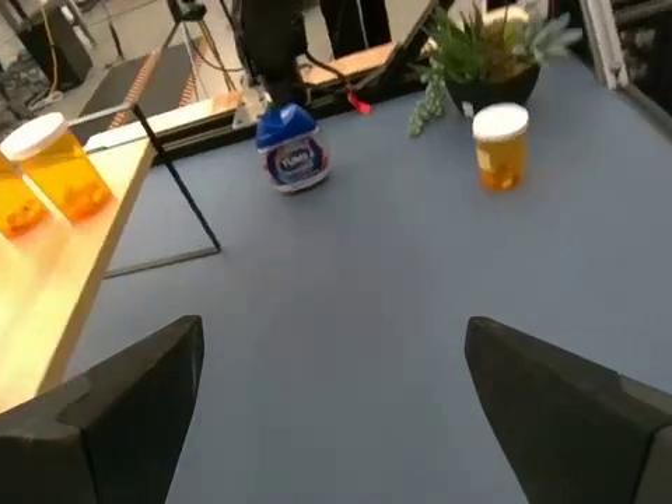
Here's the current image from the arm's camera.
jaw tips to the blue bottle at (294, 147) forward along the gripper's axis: 40cm
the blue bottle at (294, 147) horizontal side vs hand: Left
